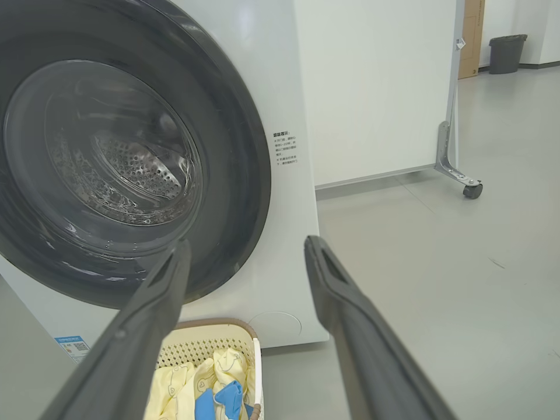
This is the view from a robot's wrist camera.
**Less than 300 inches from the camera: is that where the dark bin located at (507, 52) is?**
yes

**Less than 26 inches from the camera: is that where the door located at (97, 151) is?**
yes

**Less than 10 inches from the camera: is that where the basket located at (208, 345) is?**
no

